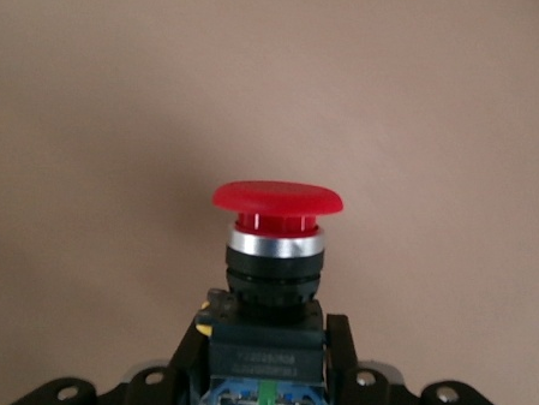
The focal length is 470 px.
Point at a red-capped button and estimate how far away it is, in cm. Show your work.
Position in the image: (273, 208)
Opposite edges: (217, 205), (333, 212)
Size in the image = √((333 − 217)² + (212 − 205)²) = 116 px
Actual size ≈ 3.4 cm
Depth = focal length × actual size ÷ size in the image = 470 × 3.4 ÷ 116 = 13.8 cm
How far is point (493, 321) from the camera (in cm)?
39.3
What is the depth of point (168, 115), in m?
0.364
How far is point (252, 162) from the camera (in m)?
0.371
